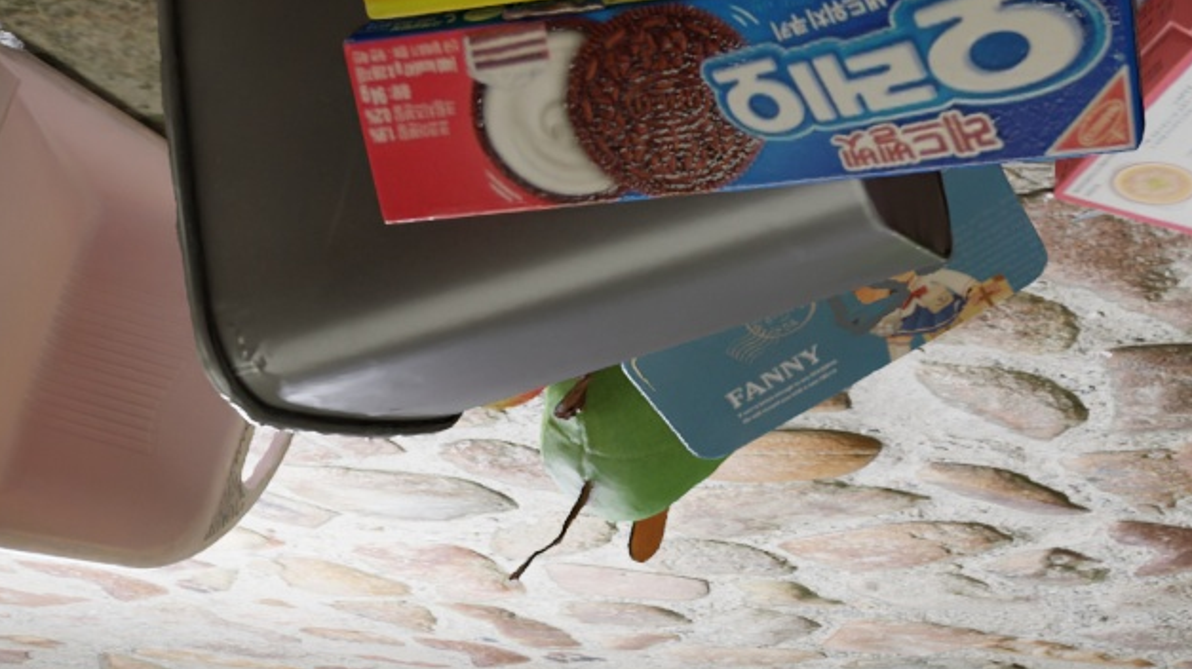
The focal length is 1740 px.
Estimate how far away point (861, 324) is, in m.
0.68
